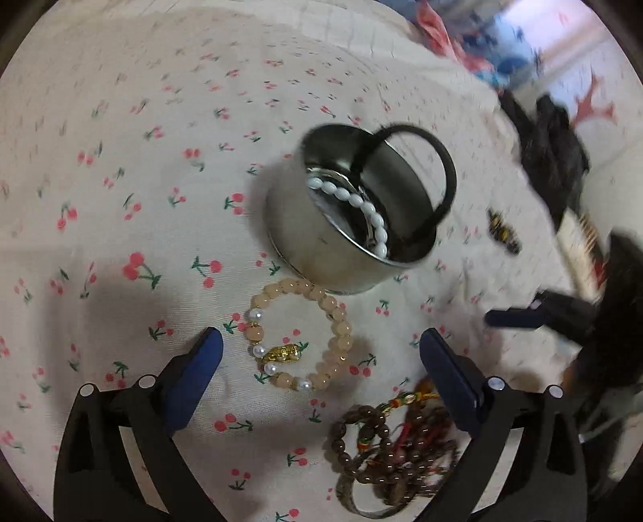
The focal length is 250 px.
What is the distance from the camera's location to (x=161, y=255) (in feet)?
0.317

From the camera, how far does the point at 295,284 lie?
0.424 feet

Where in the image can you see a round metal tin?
[322,225]

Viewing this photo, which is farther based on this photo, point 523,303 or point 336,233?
point 523,303

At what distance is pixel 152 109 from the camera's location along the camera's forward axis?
0.372ft

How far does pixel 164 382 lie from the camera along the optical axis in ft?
0.215

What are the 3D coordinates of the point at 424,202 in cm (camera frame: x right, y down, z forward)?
(6.8, -3.9, 14.8)

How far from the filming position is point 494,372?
181 mm

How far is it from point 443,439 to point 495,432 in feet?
0.434

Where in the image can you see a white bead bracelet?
(358, 203)

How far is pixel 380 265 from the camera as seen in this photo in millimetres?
107

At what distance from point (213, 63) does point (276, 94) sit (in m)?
0.075

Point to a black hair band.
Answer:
[438,169]

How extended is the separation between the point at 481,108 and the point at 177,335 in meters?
0.851

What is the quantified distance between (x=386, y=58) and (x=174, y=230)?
54.2 cm

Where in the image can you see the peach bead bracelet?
[318,317]

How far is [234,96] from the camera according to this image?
0.524 feet

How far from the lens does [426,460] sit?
119mm

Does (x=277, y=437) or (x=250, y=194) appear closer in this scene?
(x=277, y=437)

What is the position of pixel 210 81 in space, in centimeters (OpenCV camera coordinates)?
(-9.1, -15.1, 15.2)

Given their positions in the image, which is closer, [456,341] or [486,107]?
[456,341]
